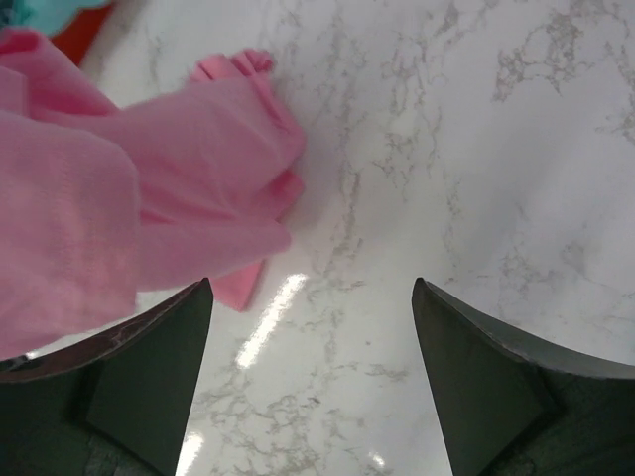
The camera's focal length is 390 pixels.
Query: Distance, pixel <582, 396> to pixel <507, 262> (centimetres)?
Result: 31.1 cm
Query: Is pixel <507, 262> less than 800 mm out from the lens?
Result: yes
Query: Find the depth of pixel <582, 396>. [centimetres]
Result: 5.6 cm
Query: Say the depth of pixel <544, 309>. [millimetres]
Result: 326 mm
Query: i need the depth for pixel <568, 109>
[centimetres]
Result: 33.3 cm
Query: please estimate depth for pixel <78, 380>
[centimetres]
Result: 6.8 cm
